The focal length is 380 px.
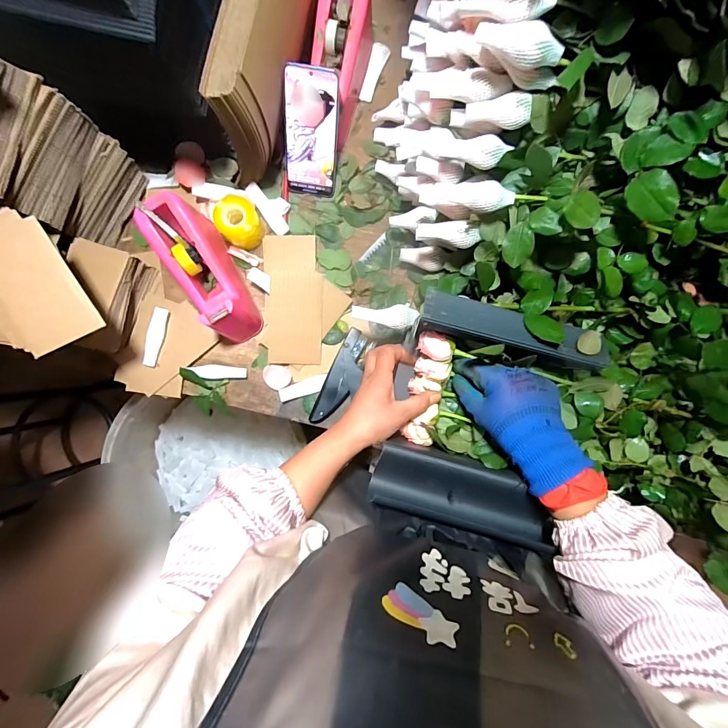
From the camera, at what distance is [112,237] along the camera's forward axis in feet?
1.883

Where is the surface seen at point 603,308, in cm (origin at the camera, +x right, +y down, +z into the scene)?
(30.8, -7.2, 48.3)

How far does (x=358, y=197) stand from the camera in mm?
594

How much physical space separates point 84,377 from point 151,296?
0.989m

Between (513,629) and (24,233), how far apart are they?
575 mm

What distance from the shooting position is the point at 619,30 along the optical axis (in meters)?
0.332

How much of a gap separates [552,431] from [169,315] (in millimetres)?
539

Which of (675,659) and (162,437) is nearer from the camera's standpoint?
(675,659)

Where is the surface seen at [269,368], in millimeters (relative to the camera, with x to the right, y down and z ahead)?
(-146, 7, 577)

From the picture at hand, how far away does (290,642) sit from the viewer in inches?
8.65

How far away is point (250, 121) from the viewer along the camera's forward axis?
0.449 m

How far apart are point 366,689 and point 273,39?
2.036 feet

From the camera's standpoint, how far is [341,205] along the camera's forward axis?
59.4 centimetres

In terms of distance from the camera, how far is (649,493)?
45.1 cm

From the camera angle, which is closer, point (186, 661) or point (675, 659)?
point (186, 661)

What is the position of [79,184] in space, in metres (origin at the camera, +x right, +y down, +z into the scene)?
(-0.367, -0.232, 0.485)

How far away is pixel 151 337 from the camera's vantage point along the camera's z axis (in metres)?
0.556

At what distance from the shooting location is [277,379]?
1.902 ft

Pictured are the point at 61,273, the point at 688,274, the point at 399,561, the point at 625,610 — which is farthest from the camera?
the point at 688,274

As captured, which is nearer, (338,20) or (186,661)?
(186,661)

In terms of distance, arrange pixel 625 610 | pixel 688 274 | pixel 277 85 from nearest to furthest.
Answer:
1. pixel 625 610
2. pixel 277 85
3. pixel 688 274

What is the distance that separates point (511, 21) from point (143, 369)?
0.609 metres

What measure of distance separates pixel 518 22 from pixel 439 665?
511 mm
